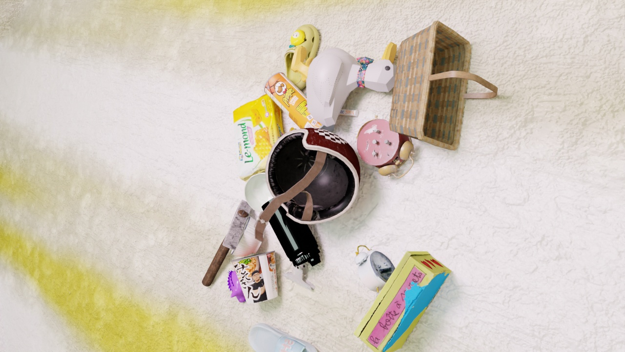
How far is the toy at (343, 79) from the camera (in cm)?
112.3
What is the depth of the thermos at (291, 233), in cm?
116.7
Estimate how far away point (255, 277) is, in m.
1.165
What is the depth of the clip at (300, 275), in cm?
118.9
